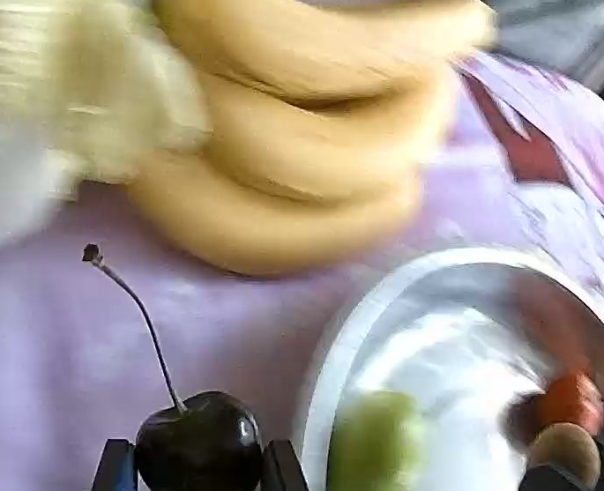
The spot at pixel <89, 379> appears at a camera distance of 7 inches.
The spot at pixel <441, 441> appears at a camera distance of 9 inches.
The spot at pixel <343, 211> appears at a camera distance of 10 inches.
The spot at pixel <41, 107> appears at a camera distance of 5 inches.
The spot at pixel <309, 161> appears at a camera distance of 8 inches.
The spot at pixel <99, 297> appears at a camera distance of 8 inches.
